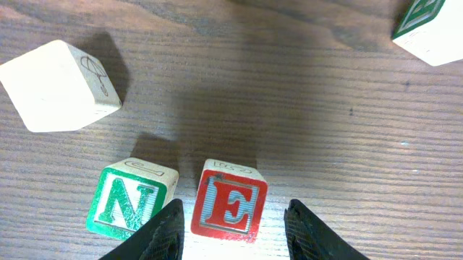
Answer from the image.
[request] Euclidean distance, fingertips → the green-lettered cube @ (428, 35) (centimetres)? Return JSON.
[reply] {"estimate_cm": 13.1}
